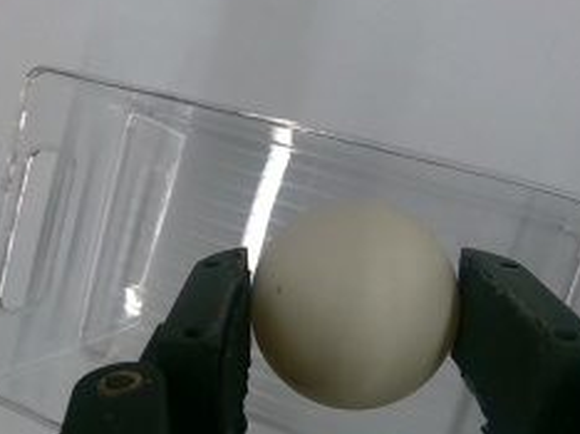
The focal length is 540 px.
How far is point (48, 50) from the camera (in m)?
0.316
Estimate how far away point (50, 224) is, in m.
0.325
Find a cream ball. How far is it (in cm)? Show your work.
Pixel: (353, 303)
Endpoints: (354, 204), (354, 407)
Size in pixels = 407 - 204 = 203 px
Actual size ≈ 3.8 cm
Depth = focal length · actual size / size in pixels = 540 · 3.8 / 203 = 10.1 cm
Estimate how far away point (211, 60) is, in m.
0.289
